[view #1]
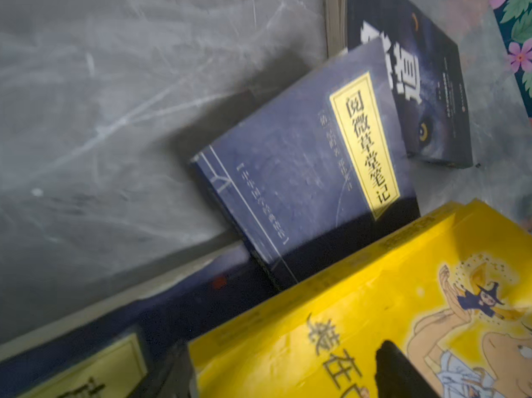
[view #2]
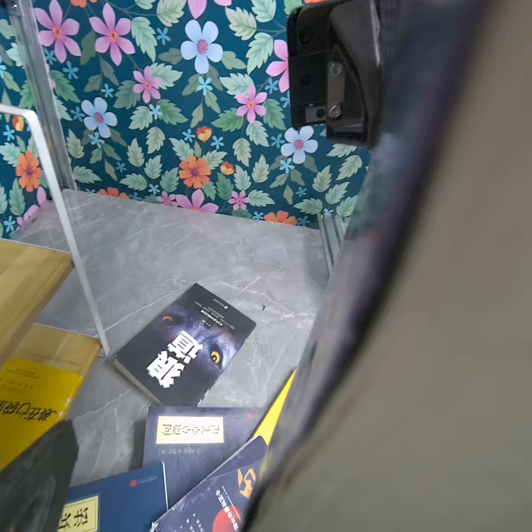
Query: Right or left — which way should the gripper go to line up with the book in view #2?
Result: left
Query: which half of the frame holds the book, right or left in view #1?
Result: right
